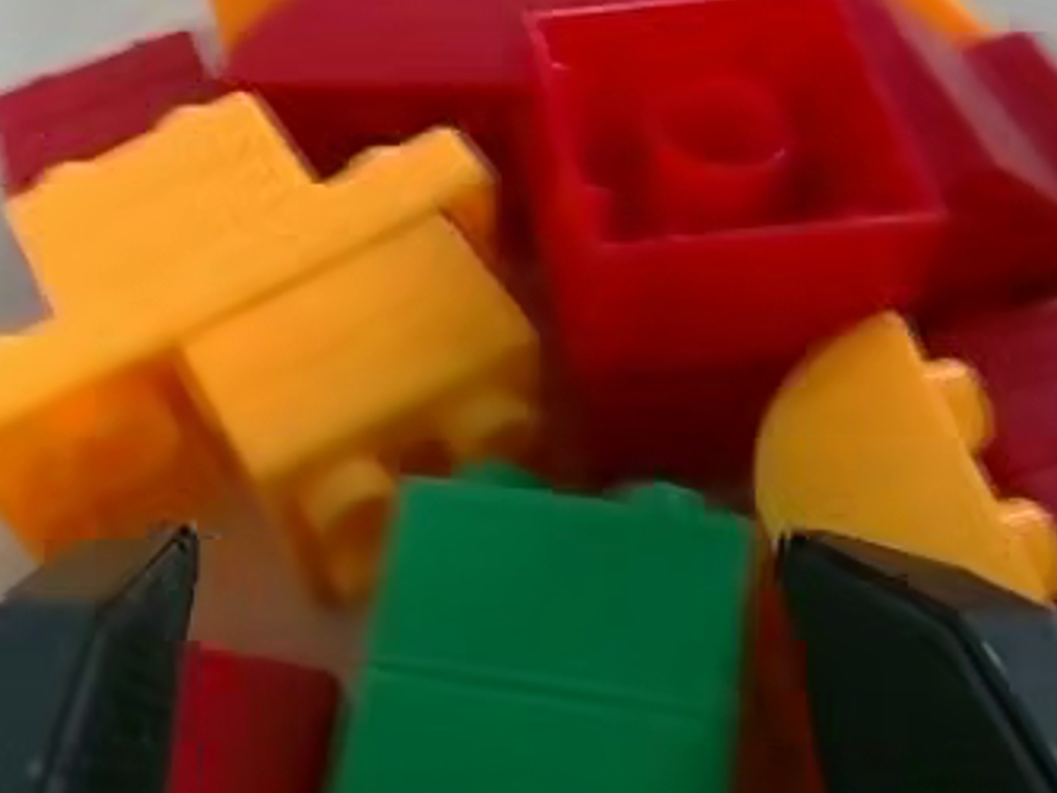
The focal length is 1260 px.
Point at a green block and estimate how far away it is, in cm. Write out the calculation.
Pixel: (541, 715)
Edge pixels: (359, 665), (736, 737)
Apparent span = sqrt((736 - 359)**2 + (737 - 665)**2) = 384 px
True span ~ 3.2 cm
Distance = focal length * true span / apparent span = 1260 * 3.2 / 384 = 10.5 cm
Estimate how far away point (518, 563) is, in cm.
11.1
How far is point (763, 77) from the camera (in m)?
0.120
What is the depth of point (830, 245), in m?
0.107
